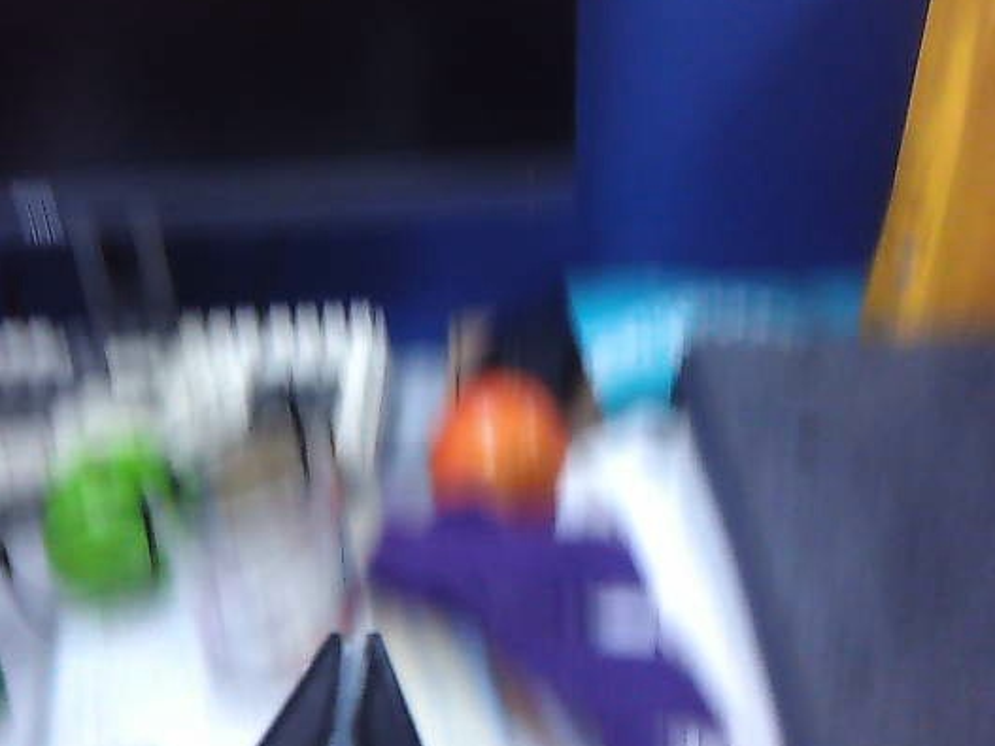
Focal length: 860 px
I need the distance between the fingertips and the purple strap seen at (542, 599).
272 millimetres

